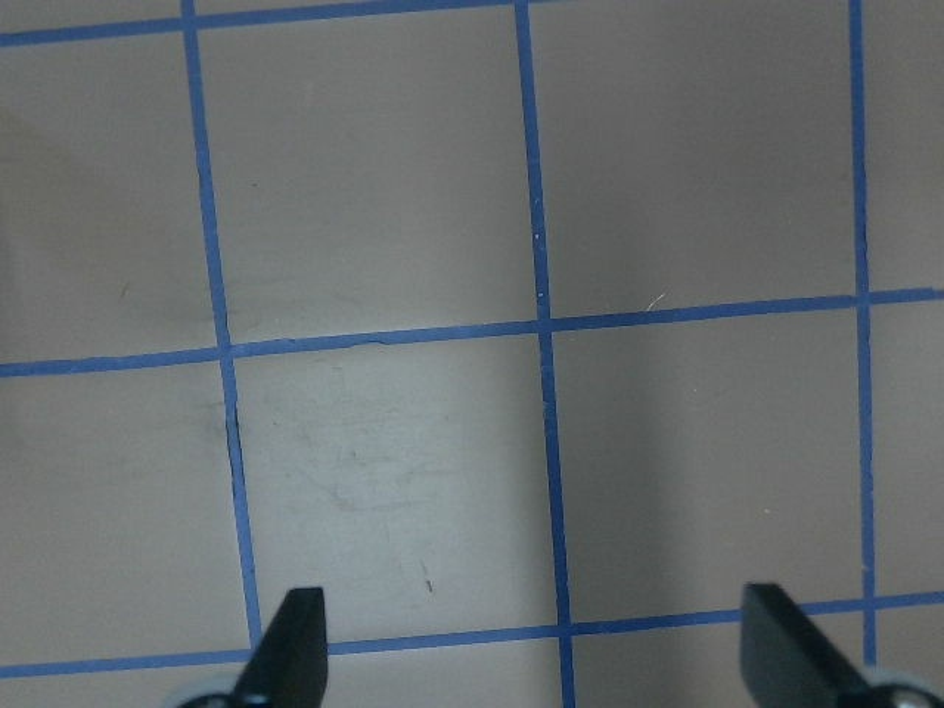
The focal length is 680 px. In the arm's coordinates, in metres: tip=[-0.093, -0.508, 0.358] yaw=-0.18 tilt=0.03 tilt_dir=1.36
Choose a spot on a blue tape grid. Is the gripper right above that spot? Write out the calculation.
Blue tape grid: pixel (503, 328)
Going straight down, the gripper lands at: (492, 396)
Error right in the image ≈ 0.009 m
Error up in the image ≈ 0.052 m
Image right, in the arm's axes = (cos(yaw), sin(yaw)) = (cos(-0.18), sin(-0.18)) = (0.984, -0.179)
Image up, in the arm's axes = (-sin(yaw), cos(yaw)) = (0.179, 0.984)
Move = error right × image right + error up × image up = 0.009 × (0.984, -0.179) + 0.052 × (0.179, 0.984) = (0.018, 0.050) m
New position = tip + move = (-0.093, -0.508) + (0.018, 0.050) = (-0.075, -0.458) m
Distance to move = √(0.018² + 0.050²) = 0.053 m
Lined up (within 0.02 m)? 0.053 ≥ 0.02, so no
